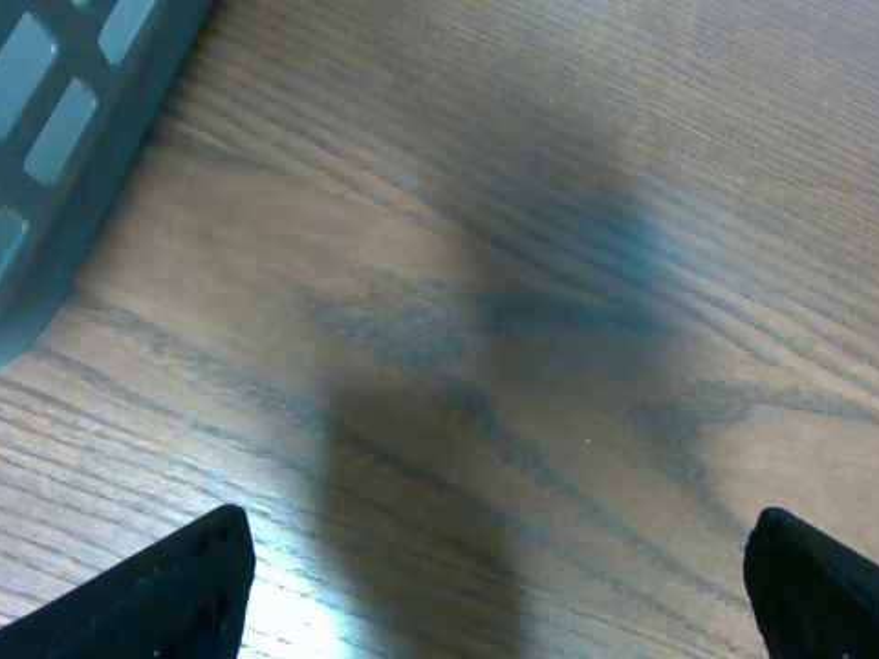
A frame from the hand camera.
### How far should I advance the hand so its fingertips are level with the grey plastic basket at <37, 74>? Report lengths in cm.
7.2 cm

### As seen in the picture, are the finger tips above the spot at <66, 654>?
yes

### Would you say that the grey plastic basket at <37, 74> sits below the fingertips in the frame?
no

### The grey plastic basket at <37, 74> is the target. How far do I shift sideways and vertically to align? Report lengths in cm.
10.1 cm left, 6.6 cm up

